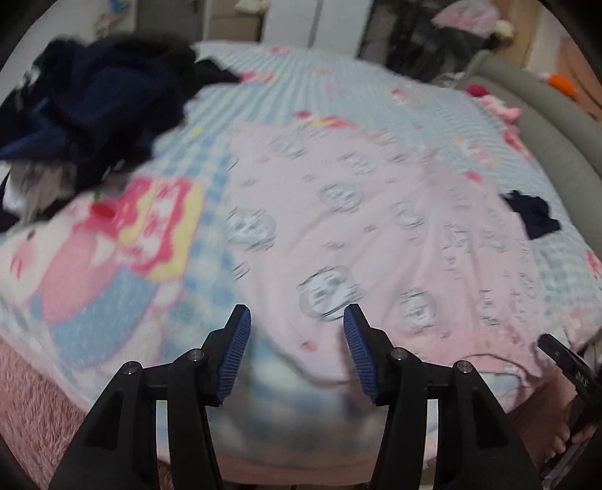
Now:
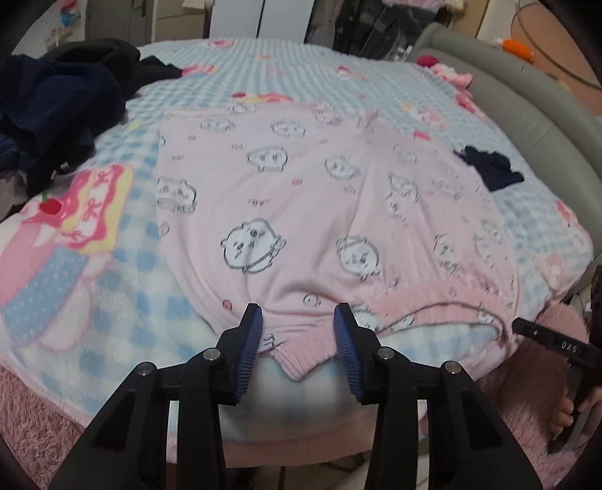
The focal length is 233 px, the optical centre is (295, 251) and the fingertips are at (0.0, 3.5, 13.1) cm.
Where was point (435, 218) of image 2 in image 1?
[482, 272]
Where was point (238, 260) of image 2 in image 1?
[319, 307]
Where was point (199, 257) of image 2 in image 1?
[277, 298]
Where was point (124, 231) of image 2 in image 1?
[196, 259]
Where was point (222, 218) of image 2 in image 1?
[298, 260]
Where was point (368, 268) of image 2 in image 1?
[425, 321]
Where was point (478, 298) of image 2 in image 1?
[507, 350]
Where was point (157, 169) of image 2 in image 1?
[230, 193]
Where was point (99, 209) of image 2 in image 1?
[164, 227]
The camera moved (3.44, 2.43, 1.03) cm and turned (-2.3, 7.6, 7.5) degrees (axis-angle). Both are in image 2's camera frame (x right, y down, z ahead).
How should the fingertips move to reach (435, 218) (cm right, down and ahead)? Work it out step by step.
In image 1: (482, 272)
Lens distortion: too large to triangulate
Depth ≈ 22.2 cm
Right of the camera ≈ 15.6 cm
Down from the camera ≈ -3.6 cm
From the fingertips = (right, down, depth) − fingertips = (15.6, -3.6, 22.2) − (0.0, 3.5, 13.1) = (15.6, -7.1, 9.1) cm
Between the fingers? no
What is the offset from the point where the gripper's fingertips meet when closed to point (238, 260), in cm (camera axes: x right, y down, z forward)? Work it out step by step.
In image 1: (319, 307)
Lens distortion: small
Corrected for the turn = (319, 307) rotated by (2.3, -7.6, -7.5) degrees = (294, 295)
Shift in x = 294 − 238 = 56 px
Pixels from centre = 294 − 295 = -1 px
Depth = (focal length × move right − pixels from centre × move ahead) / shift = (233 × 3.44 − (-1) × 1.03) / 56 = (801.52 − (-1.03)) / 56 = 802.55 / 56 = 14.3 cm
Right of the camera = (x − centre x) × depth / focal length = (238 − 295) × 14.3 / 233 = -3.5 cm
Down from the camera = (y − centre y) × depth / focal length = (260 − 251) × 14.3 / 233 = 0.6 cm
From the fingertips = (right, down, depth) − fingertips = (-3.5, 0.6, 14.3) − (0.0, 3.5, 13.1) = (-3.5, -2.9, 1.2) cm
Between the fingers? no
